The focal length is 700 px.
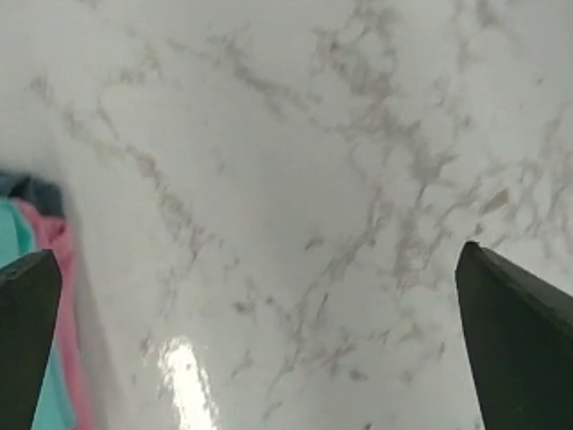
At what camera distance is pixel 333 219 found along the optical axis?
1.575ft

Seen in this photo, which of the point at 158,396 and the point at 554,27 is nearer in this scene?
the point at 158,396

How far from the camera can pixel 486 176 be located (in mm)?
486

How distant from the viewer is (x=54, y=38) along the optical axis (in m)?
0.487

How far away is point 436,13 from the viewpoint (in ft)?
1.633

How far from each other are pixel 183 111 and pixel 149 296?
0.421 feet

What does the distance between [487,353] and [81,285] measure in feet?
1.247

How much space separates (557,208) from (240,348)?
23.5cm

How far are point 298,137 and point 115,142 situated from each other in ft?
0.415

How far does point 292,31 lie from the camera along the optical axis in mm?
493

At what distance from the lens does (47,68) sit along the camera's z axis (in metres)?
0.484

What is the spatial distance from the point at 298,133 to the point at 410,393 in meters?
0.189

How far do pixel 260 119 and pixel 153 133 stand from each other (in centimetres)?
7.5

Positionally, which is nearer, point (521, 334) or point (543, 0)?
point (521, 334)

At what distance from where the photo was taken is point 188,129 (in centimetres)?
48.3

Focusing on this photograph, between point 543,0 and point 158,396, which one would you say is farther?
point 543,0

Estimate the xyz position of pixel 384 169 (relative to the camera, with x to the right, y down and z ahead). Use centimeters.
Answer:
(6.7, -3.2, 48.5)

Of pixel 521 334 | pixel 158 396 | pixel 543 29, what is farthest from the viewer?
pixel 543 29

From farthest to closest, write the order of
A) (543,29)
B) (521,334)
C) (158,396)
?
(543,29), (158,396), (521,334)

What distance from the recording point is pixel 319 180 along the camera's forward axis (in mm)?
483

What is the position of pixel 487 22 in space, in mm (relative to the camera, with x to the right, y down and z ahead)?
(143, -138, 498)

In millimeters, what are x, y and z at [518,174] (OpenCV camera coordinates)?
(159, -28, 487)

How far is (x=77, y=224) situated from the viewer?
0.474 metres
